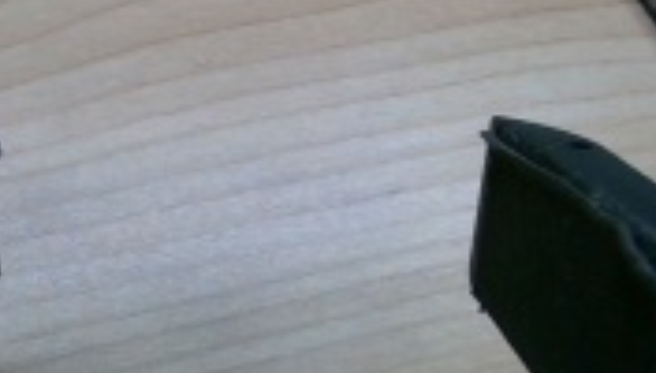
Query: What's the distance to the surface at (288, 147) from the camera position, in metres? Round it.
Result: approx. 0.15 m
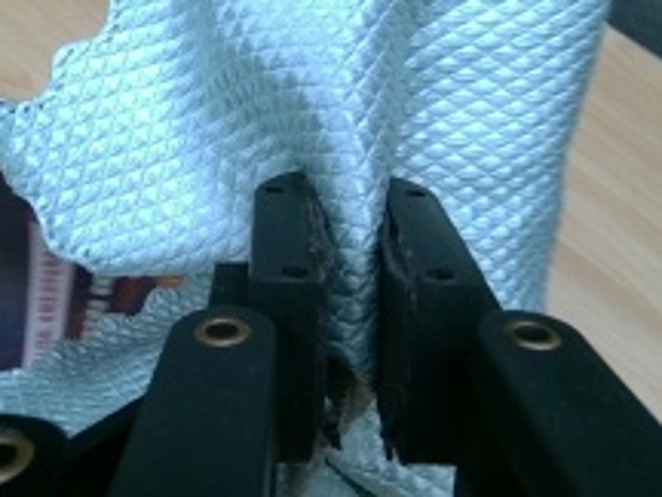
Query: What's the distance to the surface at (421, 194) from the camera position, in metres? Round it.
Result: approx. 0.10 m
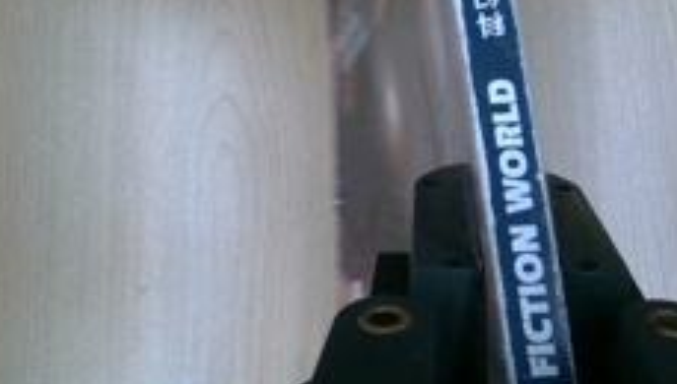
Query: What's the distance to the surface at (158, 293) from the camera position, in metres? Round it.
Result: approx. 0.27 m
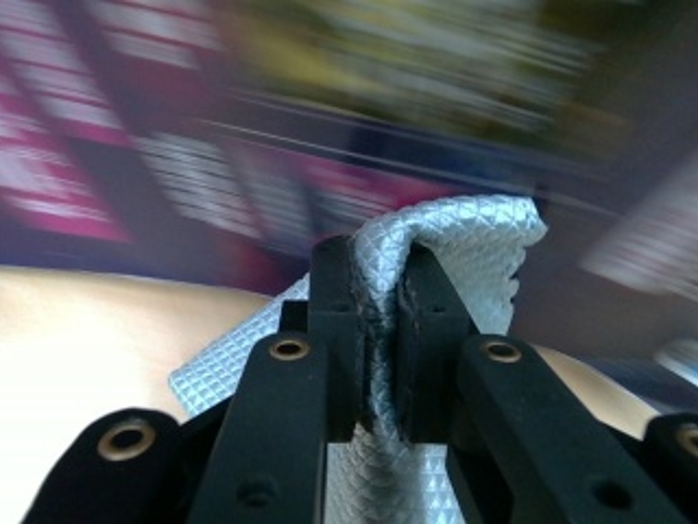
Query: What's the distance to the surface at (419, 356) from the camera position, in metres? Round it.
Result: approx. 0.08 m
